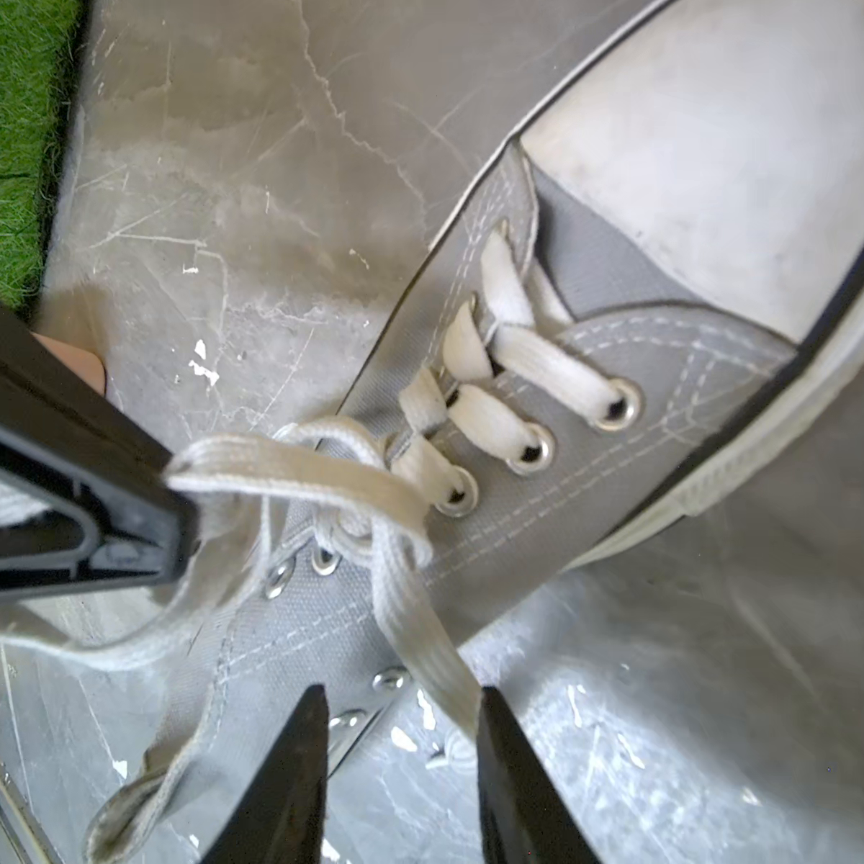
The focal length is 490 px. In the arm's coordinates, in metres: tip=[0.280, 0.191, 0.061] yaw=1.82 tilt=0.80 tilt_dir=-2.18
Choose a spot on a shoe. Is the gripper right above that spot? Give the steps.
Shoe: at (687, 250)
Where the gripper would land: (503, 640)
Error right in the image ≈ 0.052 m
Error up in the image ≈ 0.079 m
Image right, in the arm's axes = (cos(yaw), sin(yaw)) = (cos(1.82), sin(1.82)) = (-0.247, 0.969)
Image up, in the arm's axes = (-sin(yaw), cos(yaw)) = (-0.969, -0.247)
Move = error right × image right + error up × image up = 0.052 × (-0.247, 0.969) + 0.079 × (-0.969, -0.247) = (-0.089, 0.031) m
Target = tip + move = (0.280, 0.191) + (-0.089, 0.031) = (0.191, 0.222) m
Distance to move = √((-0.089)² + 0.031²) = 0.094 m
Lined up (within 0.02 m)? 0.094 ≥ 0.02, so no
